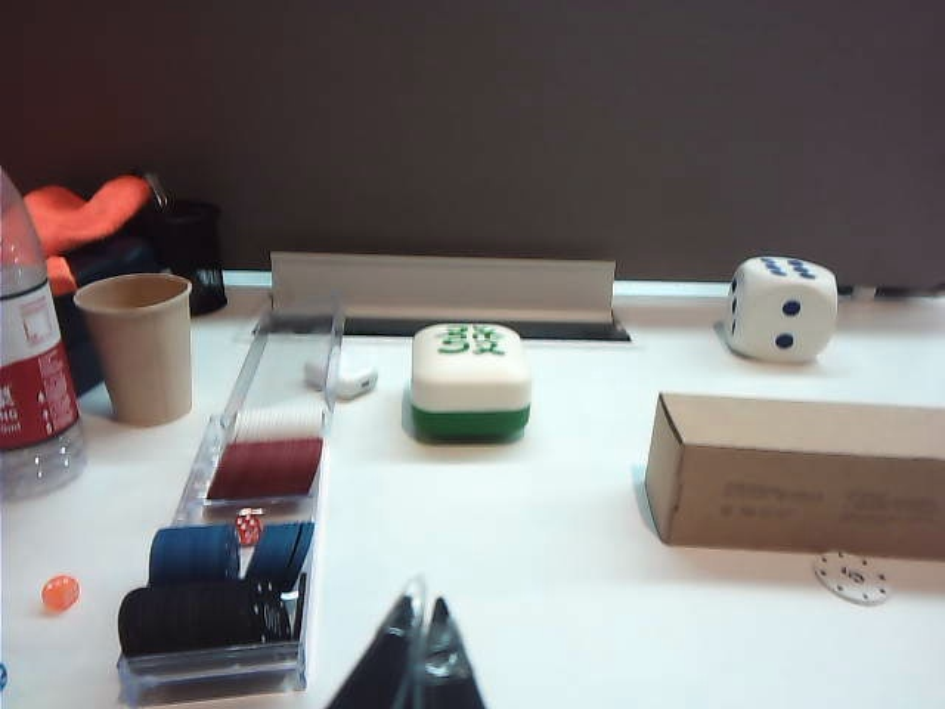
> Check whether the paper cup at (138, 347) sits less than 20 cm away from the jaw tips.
No.
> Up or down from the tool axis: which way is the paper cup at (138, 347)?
Down.
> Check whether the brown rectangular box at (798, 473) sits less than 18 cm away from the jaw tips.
No.
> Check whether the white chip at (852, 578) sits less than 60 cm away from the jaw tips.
Yes.
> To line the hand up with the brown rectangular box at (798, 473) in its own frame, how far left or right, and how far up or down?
Right by 17.9 cm / down by 15.7 cm.
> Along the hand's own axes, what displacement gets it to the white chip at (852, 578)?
Right by 20.9 cm / down by 20.7 cm / forward by 20.2 cm.
